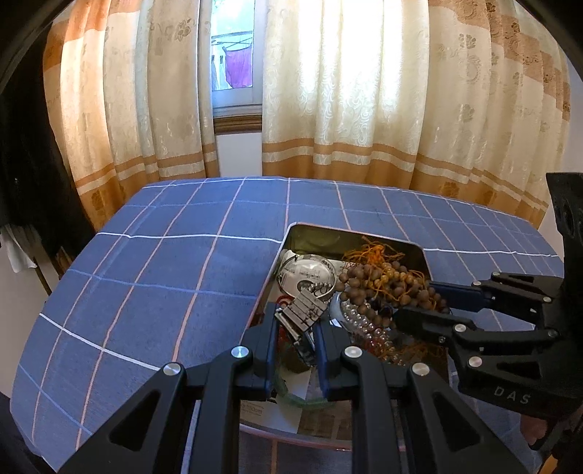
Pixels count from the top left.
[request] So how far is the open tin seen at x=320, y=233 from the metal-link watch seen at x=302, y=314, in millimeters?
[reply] 144
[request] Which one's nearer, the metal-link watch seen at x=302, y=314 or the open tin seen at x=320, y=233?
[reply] metal-link watch
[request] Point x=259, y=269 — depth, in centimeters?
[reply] 24.6
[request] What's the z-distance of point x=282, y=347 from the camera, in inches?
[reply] 6.3
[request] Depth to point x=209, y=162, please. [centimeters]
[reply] 71.6
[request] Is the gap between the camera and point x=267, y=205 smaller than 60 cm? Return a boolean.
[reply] true
